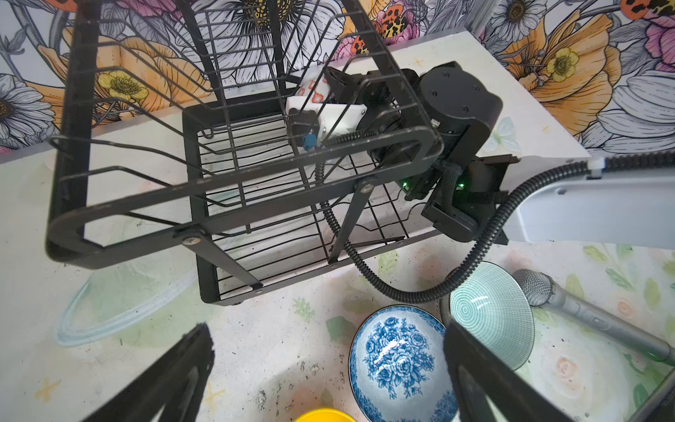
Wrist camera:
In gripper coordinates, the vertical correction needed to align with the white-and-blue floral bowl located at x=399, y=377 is 21 centimetres down.
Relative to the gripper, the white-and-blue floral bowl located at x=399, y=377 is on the right.
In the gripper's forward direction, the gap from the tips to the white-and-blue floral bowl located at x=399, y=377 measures 10 centimetres.
